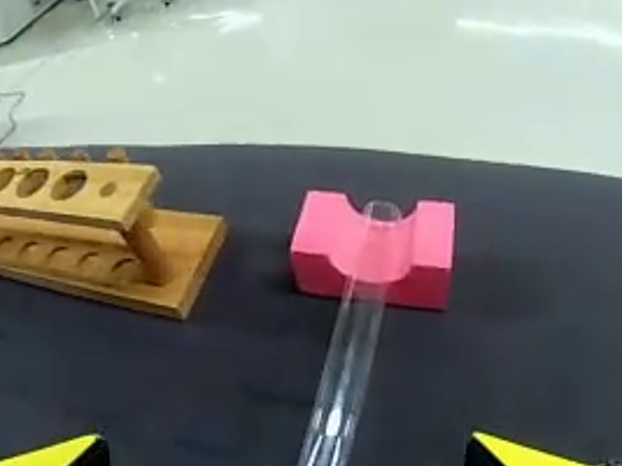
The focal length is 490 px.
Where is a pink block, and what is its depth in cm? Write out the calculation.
Pixel: (411, 252)
Opposite edges: (292, 243), (452, 256)
Size in pixels = sqrt((452 - 292)^2 + (256 - 243)^2) = 161 px
Real size ≈ 7.8 cm
Distance = focal length * real size / size in pixels = 490 * 7.8 / 161 = 23.7 cm
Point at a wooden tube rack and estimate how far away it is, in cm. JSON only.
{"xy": [89, 210], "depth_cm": 21.5}
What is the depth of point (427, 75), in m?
1.818
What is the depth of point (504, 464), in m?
0.094
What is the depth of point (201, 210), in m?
0.323
